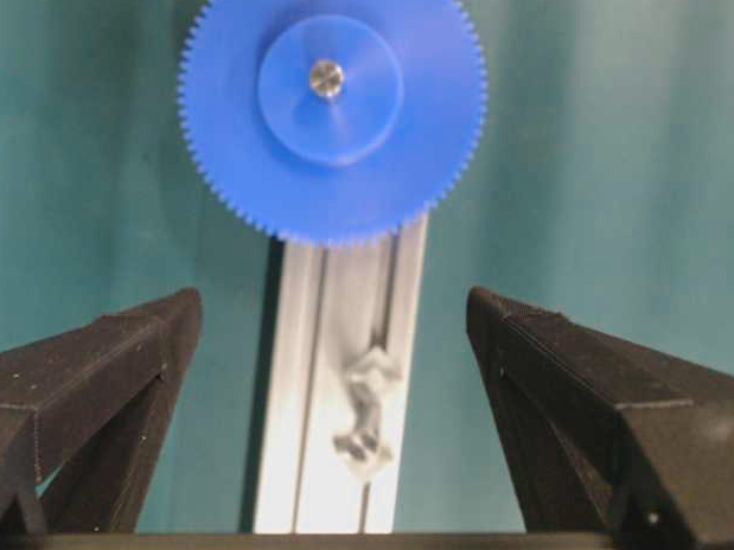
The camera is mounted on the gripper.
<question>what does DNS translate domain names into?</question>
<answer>IP addresses</answer>
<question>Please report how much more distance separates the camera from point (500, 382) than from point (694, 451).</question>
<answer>5.3 cm</answer>
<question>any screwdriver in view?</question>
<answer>No, there's no screwdriver in view.</answer>
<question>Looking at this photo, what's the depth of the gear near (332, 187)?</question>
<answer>28.0 cm</answer>
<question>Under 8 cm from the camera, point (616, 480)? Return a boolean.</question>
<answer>false</answer>
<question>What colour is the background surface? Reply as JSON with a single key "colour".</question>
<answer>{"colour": "teal"}</answer>
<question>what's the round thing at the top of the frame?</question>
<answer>A toothed gear</answer>
